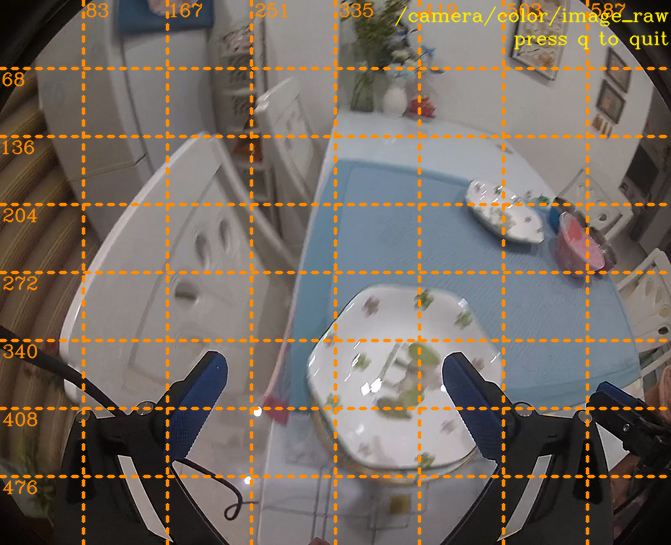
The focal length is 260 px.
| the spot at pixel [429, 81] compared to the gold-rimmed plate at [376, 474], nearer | The gold-rimmed plate at [376, 474]. |
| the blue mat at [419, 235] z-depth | 385 millimetres. |
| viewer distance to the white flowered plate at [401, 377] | 242 millimetres. |
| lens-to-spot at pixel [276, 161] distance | 479 millimetres. |
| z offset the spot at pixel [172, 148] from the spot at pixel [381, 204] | 265 millimetres. |
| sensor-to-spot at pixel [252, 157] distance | 939 millimetres. |
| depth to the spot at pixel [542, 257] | 383 millimetres. |
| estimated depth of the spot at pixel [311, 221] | 394 millimetres. |
